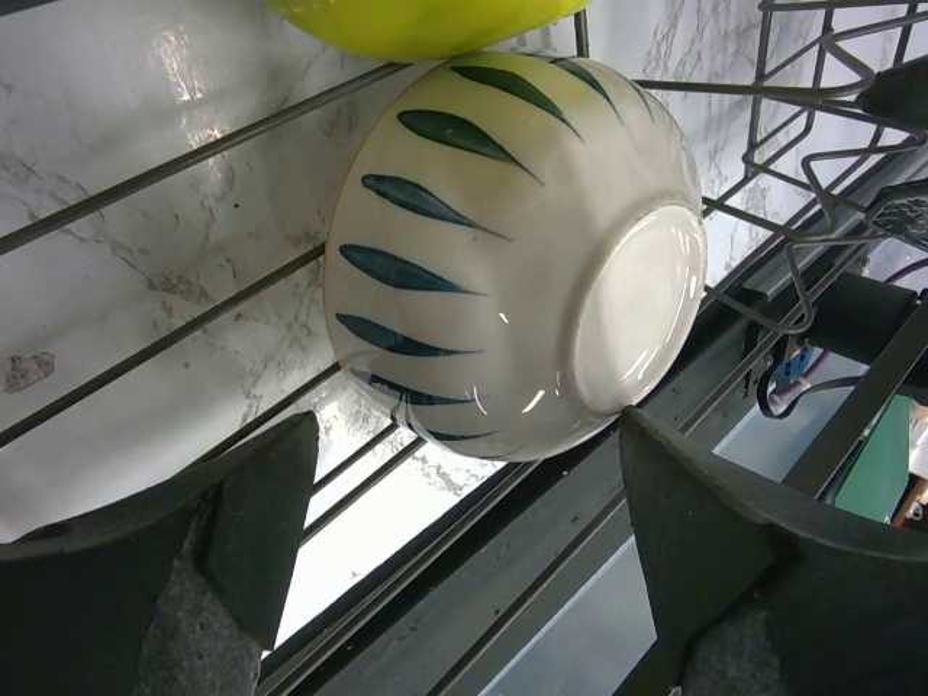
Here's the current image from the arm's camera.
**narrower than 4 cm, the tilted white bowl?**
No.

**How far away does the tilted white bowl sit from the point where this was shot, in centimetres?**
Maybe 11.2 cm.

